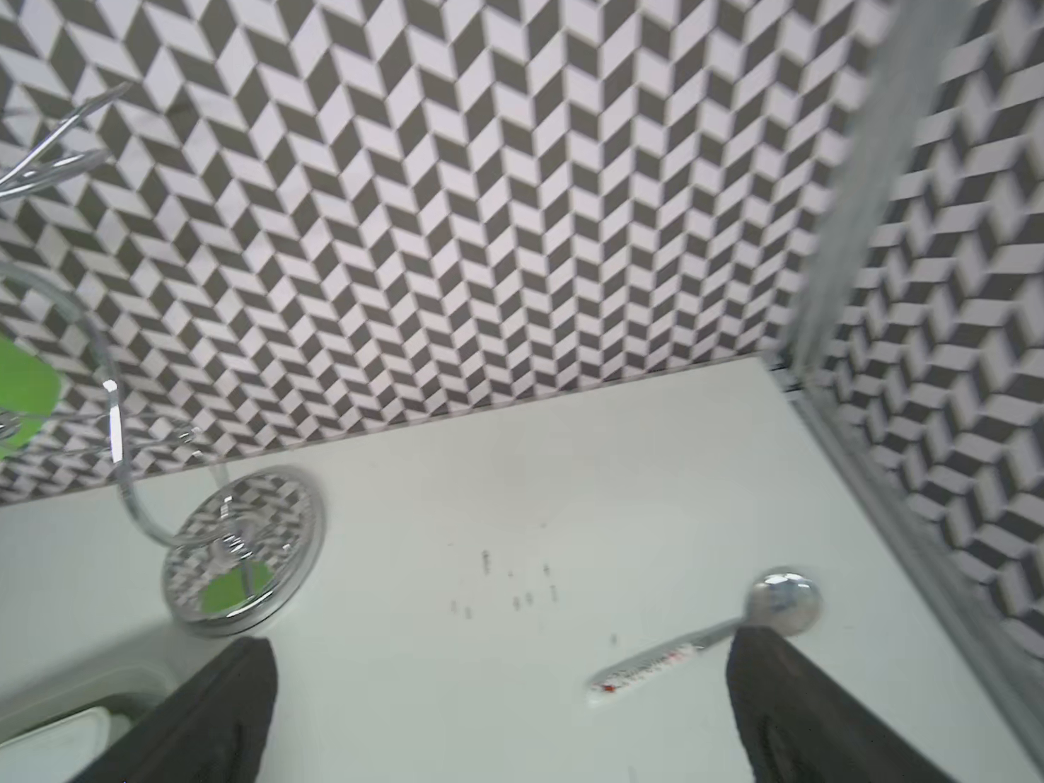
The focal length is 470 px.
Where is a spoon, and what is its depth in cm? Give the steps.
Position in the image: (783, 604)
Endpoints: (592, 698), (817, 586)
Apparent span = √((817 - 592)² + (698 - 586)²) = 251 px
Actual span ≈ 18.5 cm
Depth = focal length × actual span / apparent span = 470 × 18.5 / 251 = 34.6 cm
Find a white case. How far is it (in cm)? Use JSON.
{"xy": [49, 745], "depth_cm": 31.7}
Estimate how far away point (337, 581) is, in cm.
42.0
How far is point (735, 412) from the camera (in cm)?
47.4
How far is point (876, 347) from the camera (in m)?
0.440
